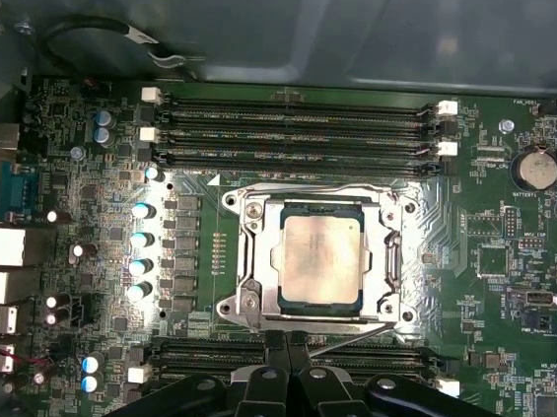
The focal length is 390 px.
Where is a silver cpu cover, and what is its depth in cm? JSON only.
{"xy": [319, 246], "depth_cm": 19.5}
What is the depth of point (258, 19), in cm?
15.3
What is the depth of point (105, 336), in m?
0.199
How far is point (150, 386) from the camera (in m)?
0.183
